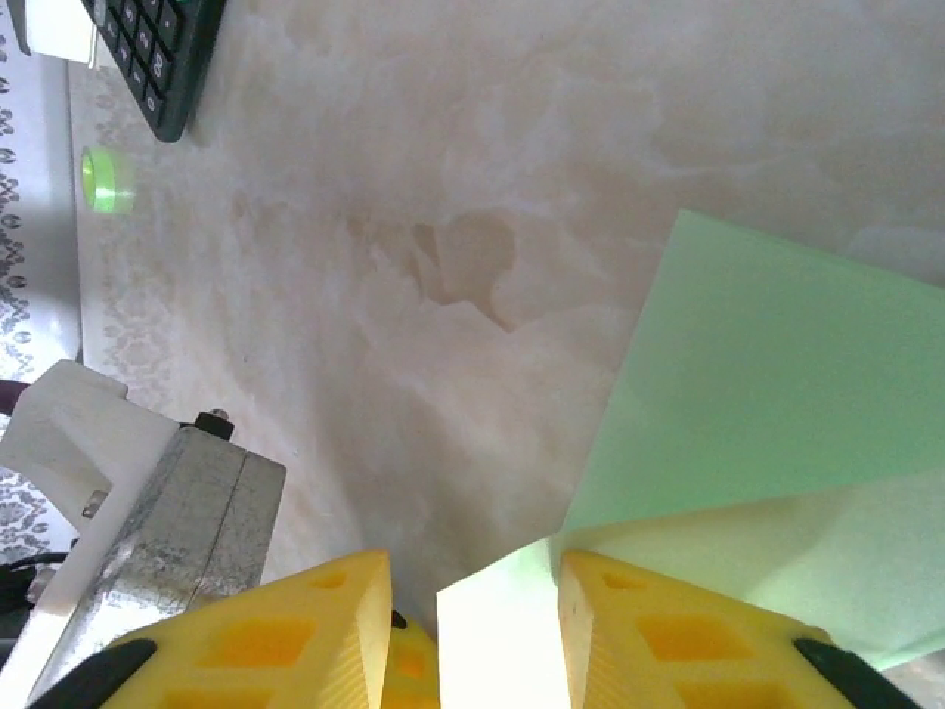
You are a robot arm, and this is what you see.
Q1. How far up or down in the gripper frame must the TCP shift to be aligned with the calculator at pixel 158,40? Roughly is fine.
A1. 9 cm up

Q2. By how much, and which way, is the green paper at pixel 783,372 off to the side of the gripper? Roughly is fine.
A2. 5 cm right

Q3. If you want to line up with the calculator at pixel 158,40, is it a left or a right move?
A3. Left

Q4. Looking down the gripper's axis, how far ahead of the tips is the green paper at pixel 783,372? Roughly is fine.
A4. About 2 cm

Q5. would 47 cm of forward travel leave the gripper short of the calculator at pixel 158,40
Answer yes or no.
A5. No

